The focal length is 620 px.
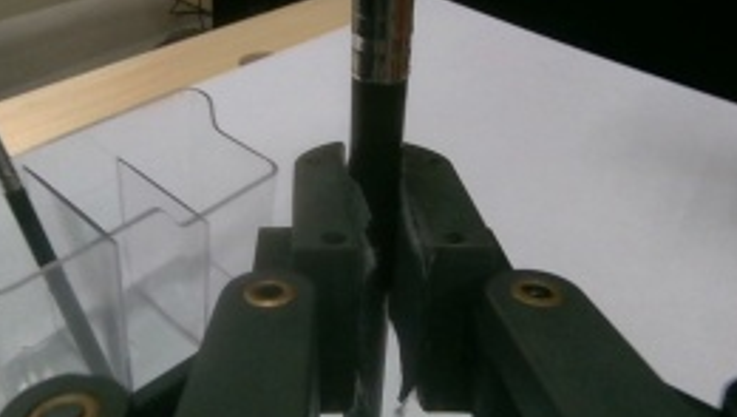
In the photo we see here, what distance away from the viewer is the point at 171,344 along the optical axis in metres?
0.257

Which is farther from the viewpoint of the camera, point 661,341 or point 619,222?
point 619,222

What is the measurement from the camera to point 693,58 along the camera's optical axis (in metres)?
1.010

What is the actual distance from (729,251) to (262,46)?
1.361 ft

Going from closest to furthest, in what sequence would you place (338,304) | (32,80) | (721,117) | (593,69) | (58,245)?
(338,304), (58,245), (721,117), (593,69), (32,80)

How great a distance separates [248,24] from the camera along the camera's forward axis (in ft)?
2.031

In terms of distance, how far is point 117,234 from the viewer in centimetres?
19.6

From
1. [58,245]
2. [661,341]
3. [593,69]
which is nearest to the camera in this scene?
[58,245]

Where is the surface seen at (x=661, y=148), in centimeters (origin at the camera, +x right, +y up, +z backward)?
(22.9, 4.8, -50.3)

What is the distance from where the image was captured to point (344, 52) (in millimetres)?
552

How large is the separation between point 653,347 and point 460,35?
0.376m

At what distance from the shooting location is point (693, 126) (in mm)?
538

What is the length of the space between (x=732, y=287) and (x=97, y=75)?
48.4 cm

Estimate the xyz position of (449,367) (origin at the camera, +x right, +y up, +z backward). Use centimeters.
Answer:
(1.0, -2.0, -8.3)

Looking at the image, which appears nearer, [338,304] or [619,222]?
[338,304]

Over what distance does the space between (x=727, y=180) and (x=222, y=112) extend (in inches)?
14.86

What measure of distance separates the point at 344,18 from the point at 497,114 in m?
0.244

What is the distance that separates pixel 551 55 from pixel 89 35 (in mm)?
1680

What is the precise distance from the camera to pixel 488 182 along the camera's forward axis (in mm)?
431

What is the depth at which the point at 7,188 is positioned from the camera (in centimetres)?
20.7

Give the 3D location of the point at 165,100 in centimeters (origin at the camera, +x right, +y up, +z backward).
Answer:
(-9.0, 4.8, -26.3)

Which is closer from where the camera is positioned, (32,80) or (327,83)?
(327,83)

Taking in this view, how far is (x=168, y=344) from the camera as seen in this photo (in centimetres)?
25.4
